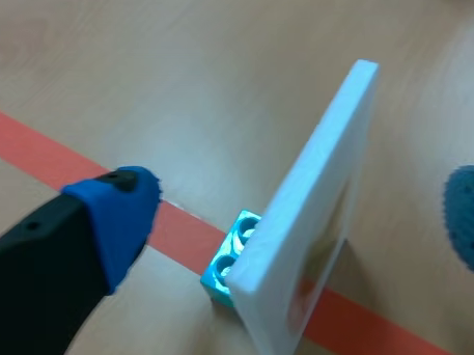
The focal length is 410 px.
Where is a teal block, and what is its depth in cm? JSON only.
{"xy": [212, 279], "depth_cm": 13.9}
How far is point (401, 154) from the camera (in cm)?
18.3
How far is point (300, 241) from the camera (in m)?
0.087
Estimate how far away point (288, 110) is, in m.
0.197
